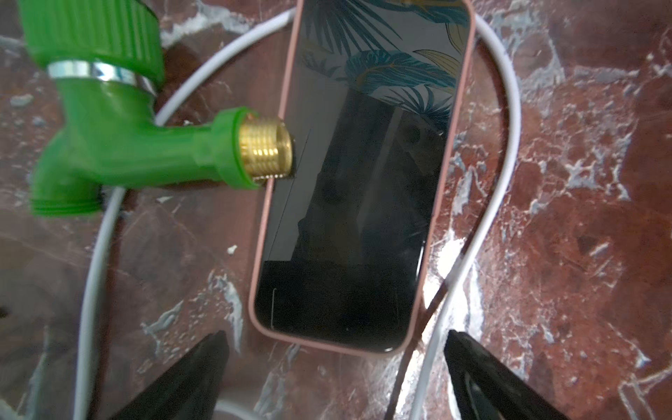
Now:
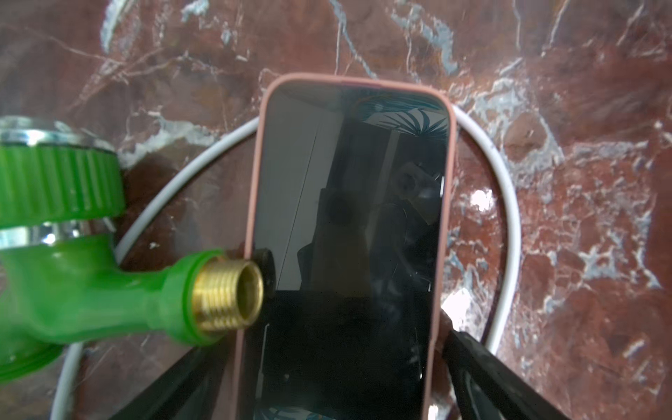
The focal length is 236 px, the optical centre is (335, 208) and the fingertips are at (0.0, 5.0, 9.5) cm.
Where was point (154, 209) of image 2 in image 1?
[190, 88]
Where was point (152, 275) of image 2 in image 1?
[196, 128]
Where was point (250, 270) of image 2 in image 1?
[283, 136]
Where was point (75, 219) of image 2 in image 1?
[127, 67]
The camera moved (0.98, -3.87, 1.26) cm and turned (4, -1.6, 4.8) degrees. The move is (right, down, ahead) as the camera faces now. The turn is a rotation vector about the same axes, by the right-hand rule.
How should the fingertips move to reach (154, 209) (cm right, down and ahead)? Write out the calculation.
In image 1: (190, 88)
Lens distortion: small, but non-square pixels can throw off triangulation
Estimated depth ≈ 9.9 cm
Right of the camera = (x − centre x) × depth ÷ focal length = (154 − 335) × 9.9 ÷ 236 = -7.6 cm
Down from the camera = (y − centre y) × depth ÷ focal length = (209 − 208) × 9.9 ÷ 236 = 0.0 cm
Offset = (right, down, depth) − fingertips = (-7.6, 0.0, 9.9) − (0.0, 5.0, 9.5) = (-7.6, -5.0, 0.4) cm
Between the fingers? no
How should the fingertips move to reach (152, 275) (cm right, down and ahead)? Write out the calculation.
In image 1: (196, 128)
Lens distortion: small, but non-square pixels can throw off triangulation
Estimated depth ≈ 7.8 cm
Right of the camera = (x − centre x) × depth ÷ focal length = (152 − 335) × 7.8 ÷ 236 = -6.0 cm
Down from the camera = (y − centre y) × depth ÷ focal length = (275 − 208) × 7.8 ÷ 236 = 2.2 cm
Offset = (right, down, depth) − fingertips = (-6.0, 2.2, 7.8) − (0.0, 5.0, 9.5) = (-6.0, -2.8, -1.7) cm
Between the fingers? no
